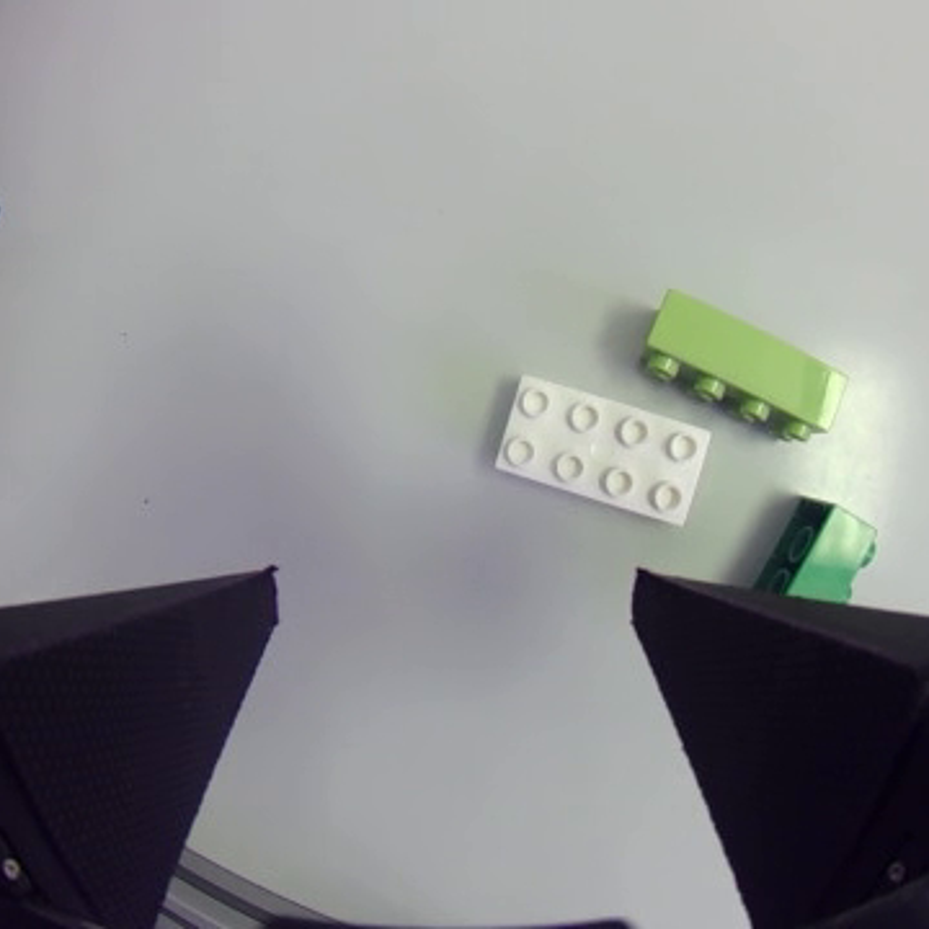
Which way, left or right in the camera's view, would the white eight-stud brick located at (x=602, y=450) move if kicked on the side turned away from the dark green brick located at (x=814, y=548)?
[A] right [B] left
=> A
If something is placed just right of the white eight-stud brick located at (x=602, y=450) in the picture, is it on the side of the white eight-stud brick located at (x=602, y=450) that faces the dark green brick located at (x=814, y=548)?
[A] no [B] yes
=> B
